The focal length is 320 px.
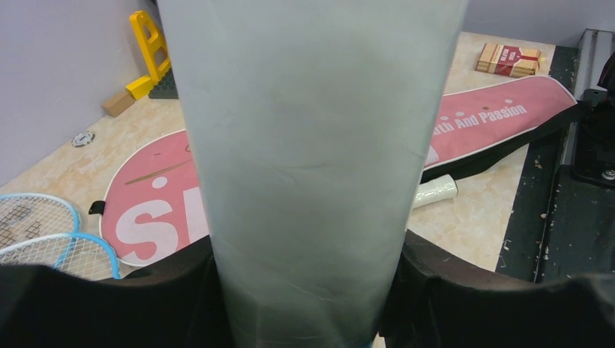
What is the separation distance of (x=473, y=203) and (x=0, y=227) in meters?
0.662

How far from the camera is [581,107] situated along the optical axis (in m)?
0.409

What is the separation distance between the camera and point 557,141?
0.443 m

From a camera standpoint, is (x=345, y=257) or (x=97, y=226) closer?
(x=345, y=257)

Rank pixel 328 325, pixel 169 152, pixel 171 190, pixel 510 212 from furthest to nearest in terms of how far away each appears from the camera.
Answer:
pixel 169 152, pixel 171 190, pixel 510 212, pixel 328 325

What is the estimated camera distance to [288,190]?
61 mm

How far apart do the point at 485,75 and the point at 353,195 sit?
0.606 metres

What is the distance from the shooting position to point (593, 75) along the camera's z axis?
20.14 inches

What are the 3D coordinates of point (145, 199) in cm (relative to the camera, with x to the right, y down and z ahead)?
(-21.9, 3.5, 42.7)

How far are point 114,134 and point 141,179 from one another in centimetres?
18.8

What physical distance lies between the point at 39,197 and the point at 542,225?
70.8 cm

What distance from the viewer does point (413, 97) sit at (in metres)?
0.056

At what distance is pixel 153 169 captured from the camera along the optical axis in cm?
46.1

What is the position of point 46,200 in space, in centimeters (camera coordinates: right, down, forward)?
(-40.4, 4.0, 48.6)

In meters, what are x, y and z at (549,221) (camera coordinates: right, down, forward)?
(0.287, 0.056, 0.362)

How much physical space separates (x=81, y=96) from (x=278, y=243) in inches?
26.37

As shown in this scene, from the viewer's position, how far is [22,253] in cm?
42.5

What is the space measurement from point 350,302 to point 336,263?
17 mm

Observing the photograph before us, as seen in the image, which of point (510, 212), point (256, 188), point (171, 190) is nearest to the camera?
point (256, 188)

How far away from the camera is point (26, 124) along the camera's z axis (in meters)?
0.521

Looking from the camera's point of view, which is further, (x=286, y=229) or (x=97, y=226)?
(x=97, y=226)

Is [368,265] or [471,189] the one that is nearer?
[368,265]

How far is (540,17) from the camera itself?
626 millimetres
